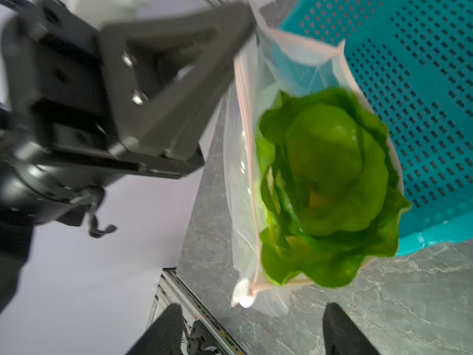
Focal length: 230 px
(1) I need to point straight at the teal basket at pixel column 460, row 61. How much left/right, how much up/down? Reply in plain English.
Solution: Slide 25.2 cm right and 9.3 cm up.
(2) How far does the hand need to go straight ahead to be even with the teal basket? Reply in plain English.
Solution: 25.1 cm forward.
